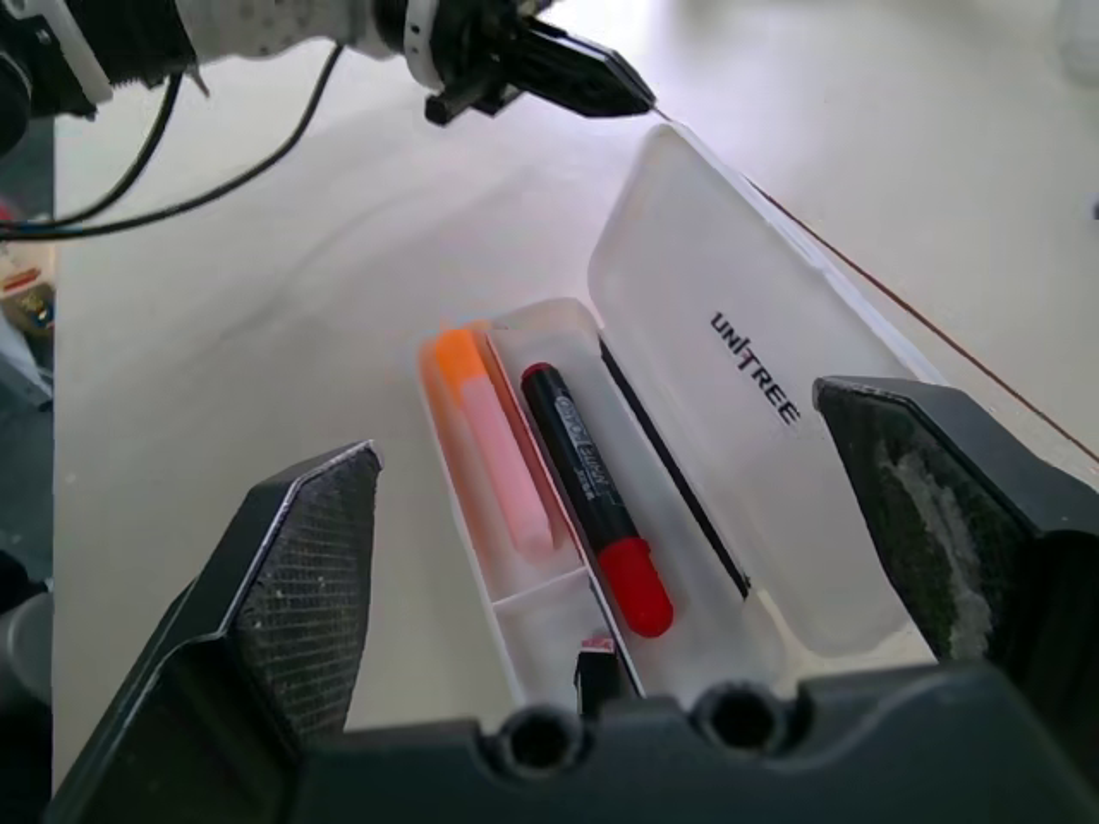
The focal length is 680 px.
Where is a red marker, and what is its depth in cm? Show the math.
Position in the image: (595, 496)
Opposite edges: (574, 510), (617, 492)
Size in the image = sqrt((617 - 574)^2 + (510 - 492)^2) = 47 px
Actual size: about 1.7 cm
Distance = focal length * actual size / size in the image = 680 * 1.7 / 47 = 24.6 cm
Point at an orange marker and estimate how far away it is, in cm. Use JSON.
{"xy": [483, 438], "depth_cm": 26.4}
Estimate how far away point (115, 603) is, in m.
0.258
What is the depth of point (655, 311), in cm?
27.7
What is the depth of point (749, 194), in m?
0.234
